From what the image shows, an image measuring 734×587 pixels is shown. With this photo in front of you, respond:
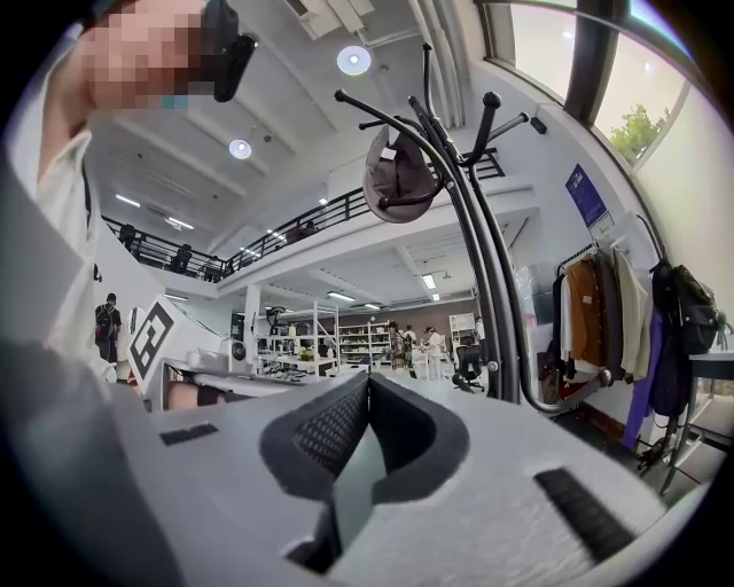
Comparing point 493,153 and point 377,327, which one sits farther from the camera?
point 377,327

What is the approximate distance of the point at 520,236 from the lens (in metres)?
2.108

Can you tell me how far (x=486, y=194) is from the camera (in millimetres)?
1723

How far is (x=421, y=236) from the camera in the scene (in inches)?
86.42

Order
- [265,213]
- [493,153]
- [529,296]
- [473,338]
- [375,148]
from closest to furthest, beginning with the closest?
1. [375,148]
2. [529,296]
3. [493,153]
4. [473,338]
5. [265,213]

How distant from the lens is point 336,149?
11.551ft

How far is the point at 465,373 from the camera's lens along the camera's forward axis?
2.988 m

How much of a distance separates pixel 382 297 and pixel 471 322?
3.137 m

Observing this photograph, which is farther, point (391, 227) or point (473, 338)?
point (473, 338)

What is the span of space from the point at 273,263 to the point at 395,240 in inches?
100.79

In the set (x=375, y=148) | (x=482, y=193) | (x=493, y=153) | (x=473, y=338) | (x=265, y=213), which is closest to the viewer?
(x=482, y=193)

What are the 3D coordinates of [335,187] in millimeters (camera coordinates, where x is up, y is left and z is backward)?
(2130, 685, -3355)

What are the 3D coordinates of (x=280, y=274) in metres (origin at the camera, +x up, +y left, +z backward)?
(0.258, 1.745, -3.242)

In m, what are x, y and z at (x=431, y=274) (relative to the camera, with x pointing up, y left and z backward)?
(0.272, -1.348, -3.510)

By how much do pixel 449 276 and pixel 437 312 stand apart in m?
2.278

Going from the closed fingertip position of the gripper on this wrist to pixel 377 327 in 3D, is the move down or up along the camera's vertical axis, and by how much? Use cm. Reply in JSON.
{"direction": "down", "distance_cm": 125.0}

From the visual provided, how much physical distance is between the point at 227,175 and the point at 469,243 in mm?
6972

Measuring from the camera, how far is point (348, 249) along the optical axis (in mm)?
2533

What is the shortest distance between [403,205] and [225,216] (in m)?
8.344

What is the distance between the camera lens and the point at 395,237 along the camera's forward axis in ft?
7.269

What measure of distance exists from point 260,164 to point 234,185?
1337mm

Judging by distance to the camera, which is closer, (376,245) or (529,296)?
(529,296)

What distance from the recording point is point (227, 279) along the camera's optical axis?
13.960ft

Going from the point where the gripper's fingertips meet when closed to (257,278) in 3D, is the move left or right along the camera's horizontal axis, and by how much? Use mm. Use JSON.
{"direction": "left", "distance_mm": 2509}

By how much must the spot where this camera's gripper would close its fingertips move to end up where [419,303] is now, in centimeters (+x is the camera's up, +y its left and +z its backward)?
(-50.3, -181.9, -582.8)

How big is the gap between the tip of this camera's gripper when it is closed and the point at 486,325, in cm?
15.9

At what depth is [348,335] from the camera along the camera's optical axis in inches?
225.69
